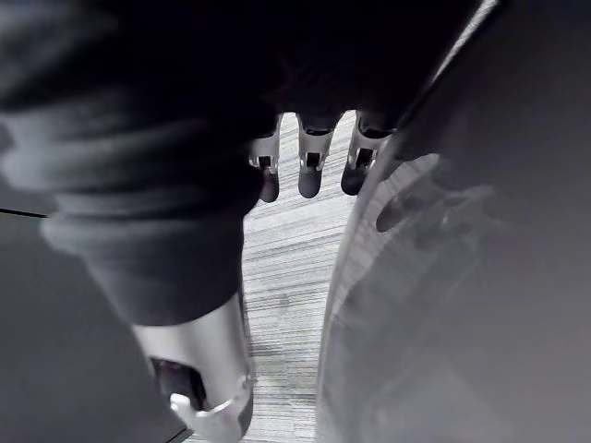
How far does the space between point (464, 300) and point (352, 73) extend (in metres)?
0.103

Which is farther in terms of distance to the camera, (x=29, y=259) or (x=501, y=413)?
(x=29, y=259)

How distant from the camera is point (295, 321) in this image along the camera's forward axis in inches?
25.82

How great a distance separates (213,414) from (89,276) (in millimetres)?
434

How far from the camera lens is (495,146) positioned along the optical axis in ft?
0.367

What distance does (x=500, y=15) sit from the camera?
0.351 ft

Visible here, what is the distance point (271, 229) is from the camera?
0.687m

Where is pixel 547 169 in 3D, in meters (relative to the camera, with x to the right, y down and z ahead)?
(0.090, -0.022, 0.096)

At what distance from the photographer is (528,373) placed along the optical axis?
0.101 meters

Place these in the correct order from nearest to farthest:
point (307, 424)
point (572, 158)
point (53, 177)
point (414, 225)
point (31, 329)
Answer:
1. point (53, 177)
2. point (572, 158)
3. point (414, 225)
4. point (31, 329)
5. point (307, 424)

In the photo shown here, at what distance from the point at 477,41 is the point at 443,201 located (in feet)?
0.218

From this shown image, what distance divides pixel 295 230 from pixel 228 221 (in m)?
0.600

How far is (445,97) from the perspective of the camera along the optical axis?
0.404ft

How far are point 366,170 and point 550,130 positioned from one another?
0.076 meters

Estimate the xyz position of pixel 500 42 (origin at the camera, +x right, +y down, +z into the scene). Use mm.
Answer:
(83, -75, 108)

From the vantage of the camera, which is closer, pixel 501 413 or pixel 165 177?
pixel 165 177

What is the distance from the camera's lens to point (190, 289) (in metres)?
0.063

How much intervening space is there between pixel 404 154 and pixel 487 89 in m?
0.040

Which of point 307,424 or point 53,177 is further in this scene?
point 307,424

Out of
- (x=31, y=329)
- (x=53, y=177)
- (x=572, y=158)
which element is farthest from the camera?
(x=31, y=329)

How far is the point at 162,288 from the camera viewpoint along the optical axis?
0.061 m

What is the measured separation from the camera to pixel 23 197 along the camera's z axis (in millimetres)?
361

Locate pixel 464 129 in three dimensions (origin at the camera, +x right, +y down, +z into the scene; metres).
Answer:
(0.076, -0.045, 0.120)
